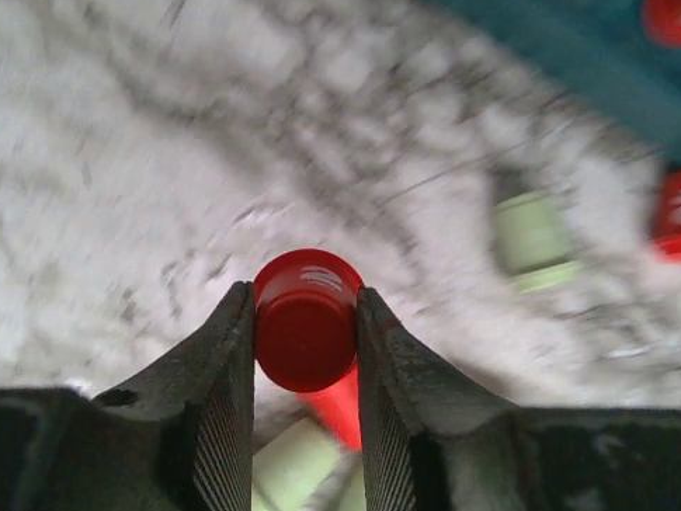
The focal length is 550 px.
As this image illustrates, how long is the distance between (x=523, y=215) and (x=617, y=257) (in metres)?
0.074

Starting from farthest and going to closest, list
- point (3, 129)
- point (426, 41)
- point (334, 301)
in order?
point (426, 41) → point (3, 129) → point (334, 301)

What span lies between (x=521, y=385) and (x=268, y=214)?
152 mm

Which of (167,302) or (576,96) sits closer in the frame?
(167,302)

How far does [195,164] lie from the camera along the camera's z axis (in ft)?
0.809

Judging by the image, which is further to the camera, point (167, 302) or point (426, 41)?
point (426, 41)

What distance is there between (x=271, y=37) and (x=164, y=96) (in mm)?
57

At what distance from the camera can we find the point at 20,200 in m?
0.232

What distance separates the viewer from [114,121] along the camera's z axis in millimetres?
239

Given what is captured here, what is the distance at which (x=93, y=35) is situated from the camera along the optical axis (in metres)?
0.236

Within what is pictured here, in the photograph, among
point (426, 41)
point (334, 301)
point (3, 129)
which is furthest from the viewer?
point (426, 41)

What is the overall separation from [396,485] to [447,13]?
234 mm

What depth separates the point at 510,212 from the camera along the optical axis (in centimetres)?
25.7

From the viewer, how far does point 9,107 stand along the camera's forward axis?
9.05 inches

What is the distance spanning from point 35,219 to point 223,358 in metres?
0.183

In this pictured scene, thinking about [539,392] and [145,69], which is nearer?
[145,69]

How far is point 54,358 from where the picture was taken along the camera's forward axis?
0.236 meters

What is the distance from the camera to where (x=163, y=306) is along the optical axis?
0.804 ft

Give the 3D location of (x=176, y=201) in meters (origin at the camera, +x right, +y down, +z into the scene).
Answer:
(-0.074, -0.025, 0.245)

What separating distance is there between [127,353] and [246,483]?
152 mm

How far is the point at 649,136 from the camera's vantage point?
0.274 m

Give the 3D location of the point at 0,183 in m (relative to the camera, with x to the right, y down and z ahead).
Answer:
(-0.148, -0.031, 0.230)

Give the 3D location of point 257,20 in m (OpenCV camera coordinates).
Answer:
(-0.039, -0.110, 0.251)
